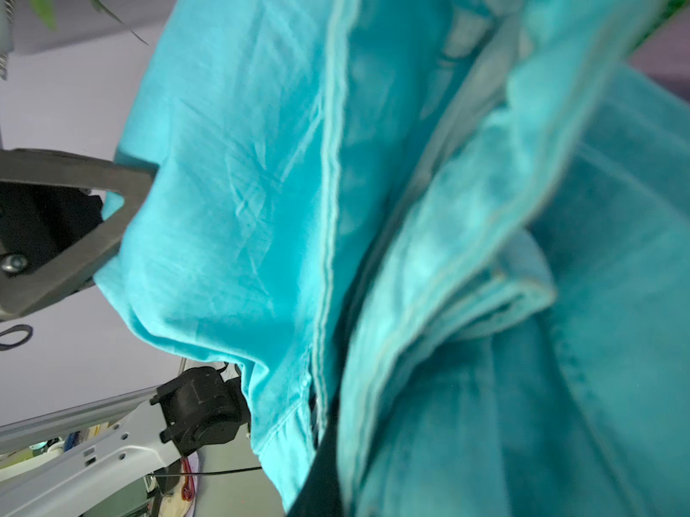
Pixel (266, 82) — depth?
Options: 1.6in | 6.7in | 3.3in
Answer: 3.3in
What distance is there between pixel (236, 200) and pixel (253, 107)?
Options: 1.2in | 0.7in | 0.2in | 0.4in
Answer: 1.2in
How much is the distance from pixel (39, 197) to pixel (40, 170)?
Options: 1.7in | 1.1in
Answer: 1.1in
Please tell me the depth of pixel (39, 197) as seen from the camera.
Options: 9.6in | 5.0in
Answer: 5.0in
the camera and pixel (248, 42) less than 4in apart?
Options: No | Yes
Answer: Yes
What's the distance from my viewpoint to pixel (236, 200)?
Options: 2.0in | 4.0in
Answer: 4.0in
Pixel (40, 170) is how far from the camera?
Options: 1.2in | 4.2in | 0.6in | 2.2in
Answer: 4.2in
